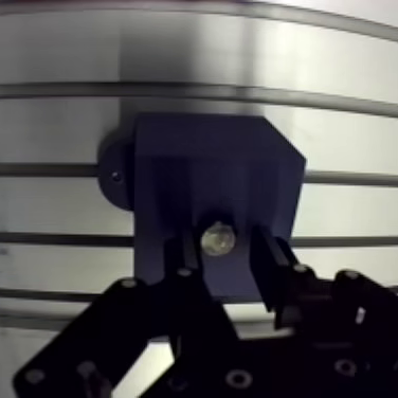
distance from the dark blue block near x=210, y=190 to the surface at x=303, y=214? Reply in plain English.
Somewhere around 11.7cm.
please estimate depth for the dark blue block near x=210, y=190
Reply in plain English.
Close to 17.5cm.
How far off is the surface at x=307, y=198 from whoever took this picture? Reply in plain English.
Looks like 26.5cm.
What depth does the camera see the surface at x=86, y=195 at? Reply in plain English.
Close to 24.5cm.
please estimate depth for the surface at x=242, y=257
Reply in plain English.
It's 19.1cm away.
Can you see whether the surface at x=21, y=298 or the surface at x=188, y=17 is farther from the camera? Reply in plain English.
That would be the surface at x=21, y=298.
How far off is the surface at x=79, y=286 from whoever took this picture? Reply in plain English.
27.6cm or so.
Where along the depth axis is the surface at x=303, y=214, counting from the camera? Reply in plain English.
Looks like 27.0cm.
